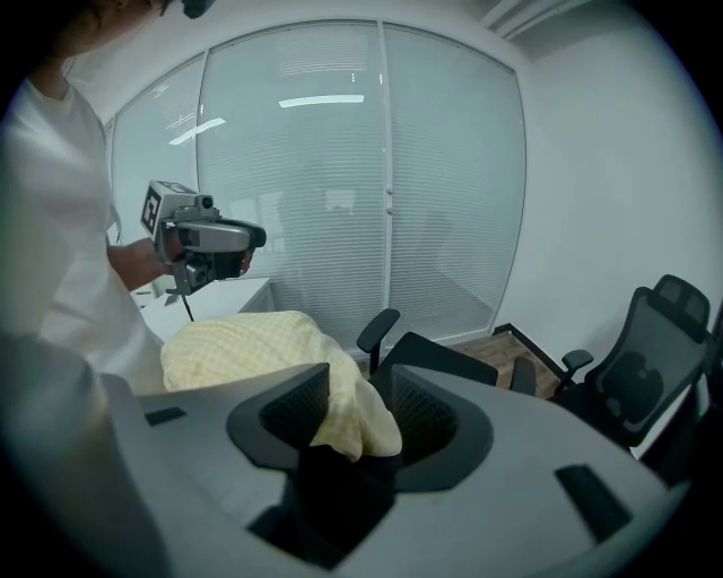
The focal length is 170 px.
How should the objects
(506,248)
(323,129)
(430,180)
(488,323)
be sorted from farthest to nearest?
(488,323), (506,248), (430,180), (323,129)

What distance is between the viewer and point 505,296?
123.2cm

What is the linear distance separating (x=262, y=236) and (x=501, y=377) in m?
1.64

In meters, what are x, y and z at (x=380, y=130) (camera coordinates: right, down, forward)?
(0.099, -0.819, 0.706)

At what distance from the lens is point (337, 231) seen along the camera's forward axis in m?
0.91

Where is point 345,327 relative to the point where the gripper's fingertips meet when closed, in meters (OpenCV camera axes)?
(-0.107, 0.240, 1.075)

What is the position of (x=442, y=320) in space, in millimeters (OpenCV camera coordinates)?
(638, 264, 1258)

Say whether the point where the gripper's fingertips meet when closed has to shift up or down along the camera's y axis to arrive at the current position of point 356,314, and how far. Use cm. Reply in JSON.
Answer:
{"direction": "down", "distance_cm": 13.6}

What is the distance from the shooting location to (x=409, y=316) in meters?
1.20

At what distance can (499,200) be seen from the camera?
905mm

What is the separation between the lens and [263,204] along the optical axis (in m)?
0.81

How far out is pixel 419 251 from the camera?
1006 mm

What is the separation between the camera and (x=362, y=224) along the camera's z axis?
0.91m

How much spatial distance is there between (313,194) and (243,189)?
0.40 metres

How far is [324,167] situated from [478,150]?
942 millimetres

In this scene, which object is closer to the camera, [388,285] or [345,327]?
[388,285]

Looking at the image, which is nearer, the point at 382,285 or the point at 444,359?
the point at 444,359

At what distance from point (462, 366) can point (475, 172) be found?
1.12m

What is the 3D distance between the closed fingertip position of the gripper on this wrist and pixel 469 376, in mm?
808

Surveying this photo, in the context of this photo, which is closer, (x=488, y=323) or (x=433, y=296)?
(x=433, y=296)

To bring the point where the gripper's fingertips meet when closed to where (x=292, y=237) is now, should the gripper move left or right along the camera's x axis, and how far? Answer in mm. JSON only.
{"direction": "left", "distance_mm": 380}

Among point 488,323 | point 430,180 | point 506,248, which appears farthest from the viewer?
point 488,323

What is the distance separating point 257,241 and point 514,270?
1677 millimetres

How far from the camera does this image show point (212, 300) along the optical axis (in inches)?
25.43

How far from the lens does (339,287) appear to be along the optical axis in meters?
1.05

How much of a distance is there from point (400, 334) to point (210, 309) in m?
1.20

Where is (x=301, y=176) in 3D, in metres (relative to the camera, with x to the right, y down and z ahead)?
(-0.313, -0.573, 0.773)
